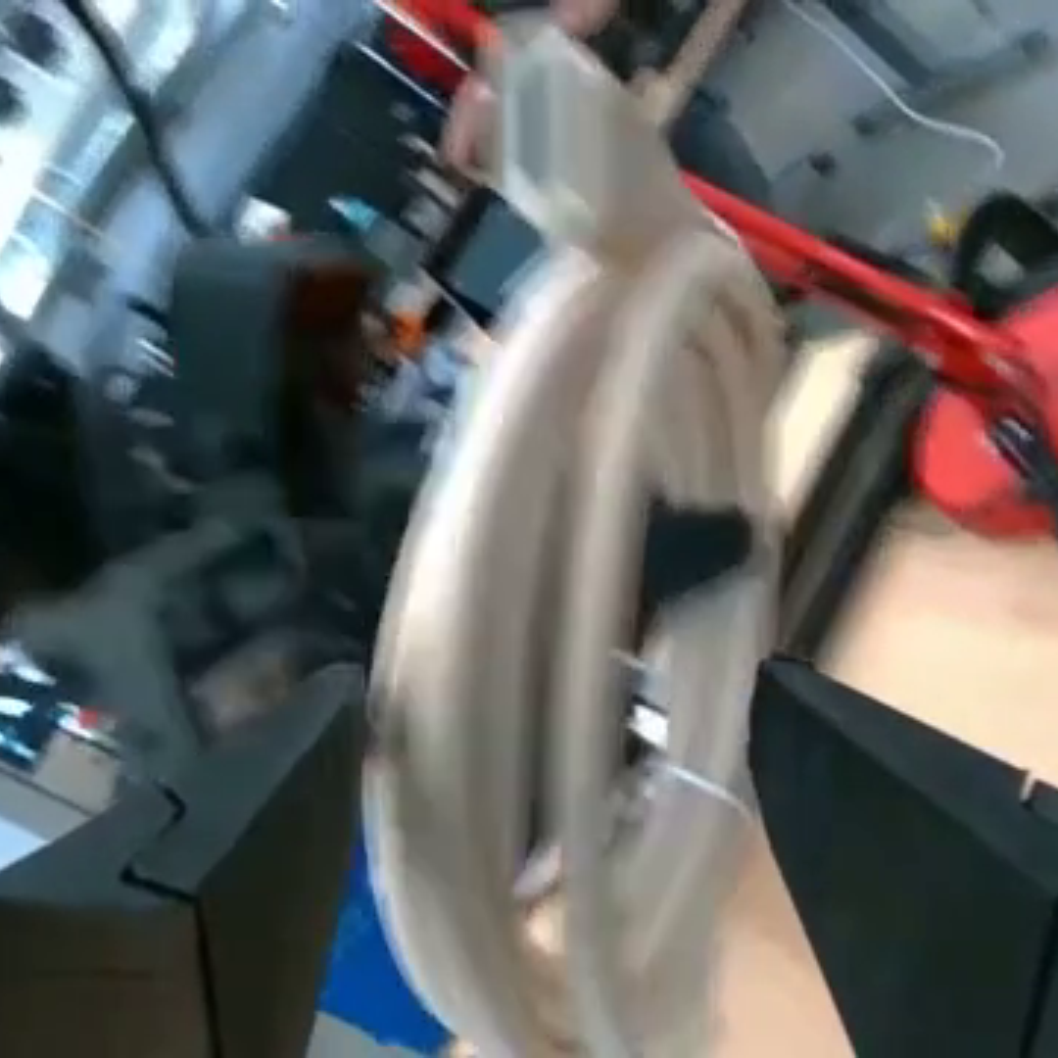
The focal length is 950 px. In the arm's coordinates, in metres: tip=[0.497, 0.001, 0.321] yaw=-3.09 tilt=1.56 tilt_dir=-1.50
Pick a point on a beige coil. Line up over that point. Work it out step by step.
Beige coil: at (589, 559)
Spot straight below the gripper: (552, 696)
Error right in the picture ≈ 0.013 m
Error up in the picture ≈ 0.009 m
Picture right, in the arm's axes = (cos(yaw), sin(yaw)) = (cos(-3.09), sin(-3.09)) = (-0.999, -0.052)
Picture up, in the arm's axes = (-sin(yaw), cos(yaw)) = (0.052, -0.999)
Move = error right * picture right + error up * picture up = 0.013 * (-0.999, -0.052) + 0.009 * (0.052, -0.999) = (-0.013, -0.010) m
Goal = tip + move = (0.497, 0.001) + (-0.013, -0.010) = (0.484, -0.009) m
Length of the move = sqrt((-0.013)^2 + (-0.010)^2) = 0.016 m
Lined up before moving (within 0.02 m)? 0.016 < 0.02, so yes
